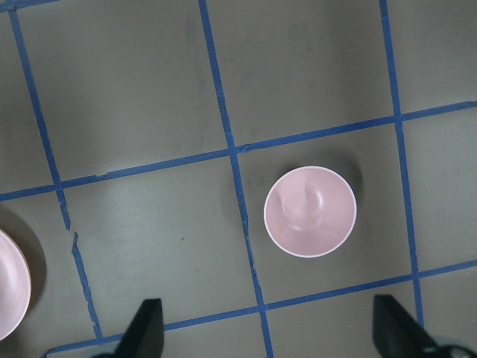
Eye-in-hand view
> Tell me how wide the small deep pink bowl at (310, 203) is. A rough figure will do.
Around 5 inches.
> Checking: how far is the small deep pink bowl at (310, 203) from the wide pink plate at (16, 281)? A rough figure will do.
Around 17 inches.
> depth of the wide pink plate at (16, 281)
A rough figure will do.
Around 19 inches.
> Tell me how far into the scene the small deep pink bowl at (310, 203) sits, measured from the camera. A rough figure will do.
Around 19 inches.
